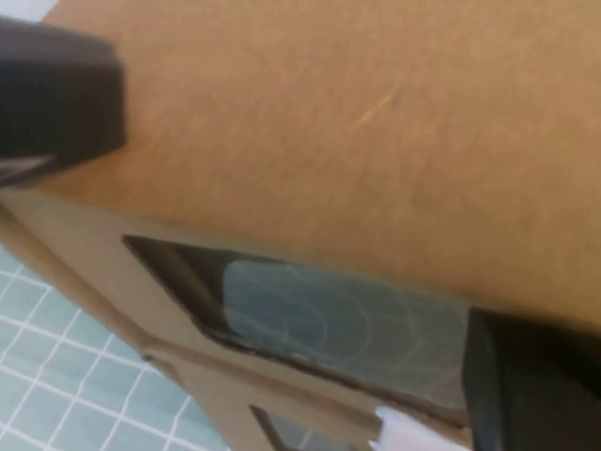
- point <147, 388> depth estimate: 44.6 centimetres
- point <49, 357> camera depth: 49.5 centimetres
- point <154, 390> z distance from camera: 44.3 centimetres
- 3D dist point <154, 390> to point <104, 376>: 5.1 centimetres
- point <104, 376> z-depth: 46.5 centimetres
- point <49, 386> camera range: 47.6 centimetres
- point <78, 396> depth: 46.1 centimetres
